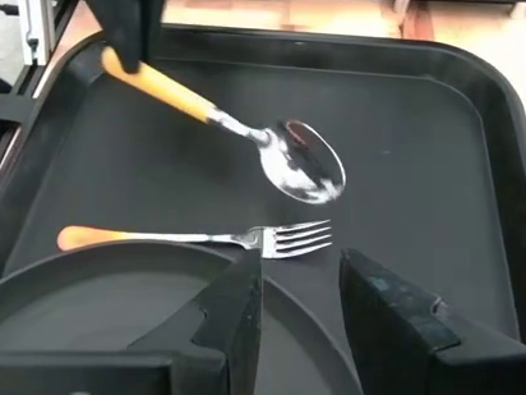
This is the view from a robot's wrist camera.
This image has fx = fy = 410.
Input: Picture-wise, does getting the fork seen at x=282, y=242 to the orange handle seen at x=148, y=79 require moving it down or up?
Output: Up.
Input: Left or right: which way does the orange handle seen at x=148, y=79 travel to reach the spoon seen at x=301, y=164 in this shot?
Output: Right.
Input: To drag the round black plate seen at x=81, y=303 across to the spoon seen at x=301, y=164, does it go up or down in the image?
Output: Up.
Input: In what sideways direction, relative to this photo, does the round black plate seen at x=81, y=303 have to be moved to line up with the gripper?
Output: Right.
Input: In the picture, would the fork seen at x=282, y=242 be moved right or left to get to the orange handle seen at x=148, y=79?
Output: Left.
